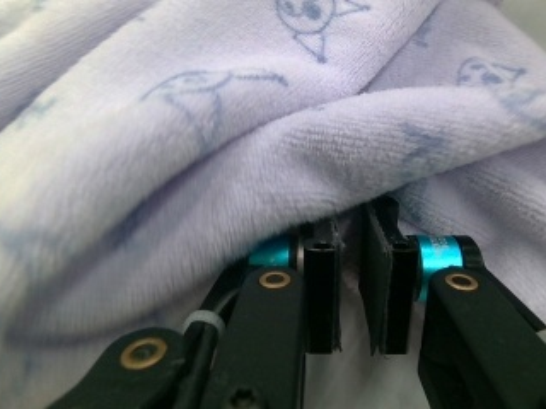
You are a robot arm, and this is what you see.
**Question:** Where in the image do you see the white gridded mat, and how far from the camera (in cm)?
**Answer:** not in the image

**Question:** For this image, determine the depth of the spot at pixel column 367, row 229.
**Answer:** approx. 9.0 cm

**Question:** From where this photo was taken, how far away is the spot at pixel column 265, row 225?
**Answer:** approx. 8.3 cm

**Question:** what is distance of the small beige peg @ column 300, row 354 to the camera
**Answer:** not visible

